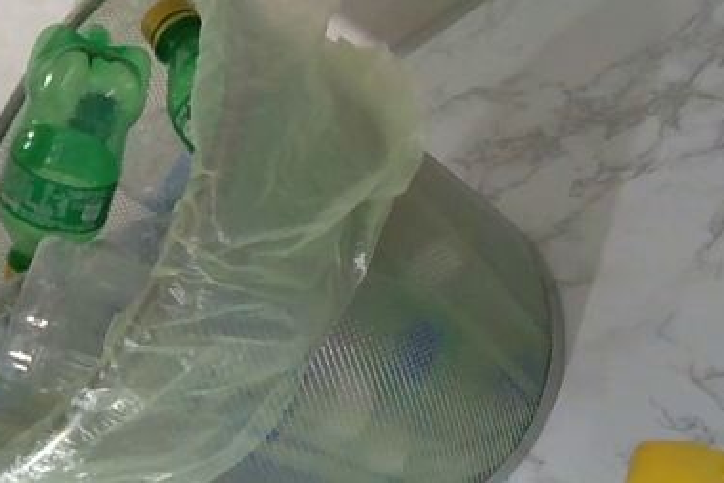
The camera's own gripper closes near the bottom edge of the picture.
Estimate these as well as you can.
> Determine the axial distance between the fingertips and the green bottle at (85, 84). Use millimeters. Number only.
278
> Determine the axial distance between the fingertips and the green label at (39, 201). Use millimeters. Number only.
190
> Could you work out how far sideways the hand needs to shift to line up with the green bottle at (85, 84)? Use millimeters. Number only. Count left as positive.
97
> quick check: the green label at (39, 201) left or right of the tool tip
left
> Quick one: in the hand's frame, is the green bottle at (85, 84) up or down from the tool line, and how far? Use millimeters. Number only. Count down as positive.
34
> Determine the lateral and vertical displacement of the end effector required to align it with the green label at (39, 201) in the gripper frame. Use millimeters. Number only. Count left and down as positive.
[95, 54]
